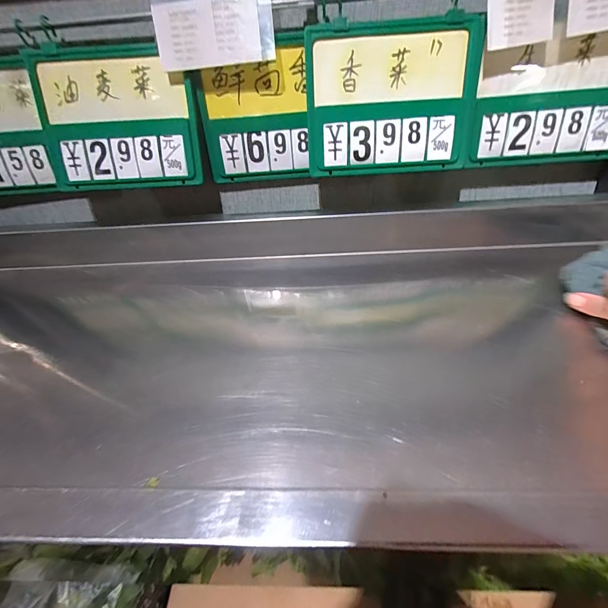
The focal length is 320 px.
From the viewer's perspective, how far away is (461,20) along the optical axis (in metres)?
0.386

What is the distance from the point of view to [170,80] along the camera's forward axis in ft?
1.386

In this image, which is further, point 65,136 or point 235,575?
point 235,575

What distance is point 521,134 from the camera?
1.430 feet

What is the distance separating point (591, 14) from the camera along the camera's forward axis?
371 millimetres

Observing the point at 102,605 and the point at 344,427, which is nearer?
the point at 102,605

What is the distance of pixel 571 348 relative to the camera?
35.6 centimetres

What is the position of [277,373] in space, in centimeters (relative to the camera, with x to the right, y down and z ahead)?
(-8.2, 21.4, 97.6)

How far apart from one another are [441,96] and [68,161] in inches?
20.29

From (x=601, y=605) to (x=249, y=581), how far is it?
54.1 centimetres

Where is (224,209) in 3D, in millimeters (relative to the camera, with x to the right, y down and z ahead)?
(-130, -156, 523)

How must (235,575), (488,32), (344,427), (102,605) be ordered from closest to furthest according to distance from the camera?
(488,32), (102,605), (235,575), (344,427)

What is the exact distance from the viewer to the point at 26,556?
48.6cm

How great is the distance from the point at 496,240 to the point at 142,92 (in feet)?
1.825

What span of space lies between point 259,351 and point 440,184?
2.082ft

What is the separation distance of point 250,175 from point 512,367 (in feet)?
2.707

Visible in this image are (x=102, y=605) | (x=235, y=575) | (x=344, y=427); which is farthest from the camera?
(x=344, y=427)

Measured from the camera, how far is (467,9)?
0.382m

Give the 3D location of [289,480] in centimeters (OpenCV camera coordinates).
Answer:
(-4.4, 52.3, 93.8)

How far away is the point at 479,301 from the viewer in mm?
681

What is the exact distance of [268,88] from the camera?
43.6cm

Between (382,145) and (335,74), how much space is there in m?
0.107

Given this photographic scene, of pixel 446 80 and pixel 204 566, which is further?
pixel 204 566
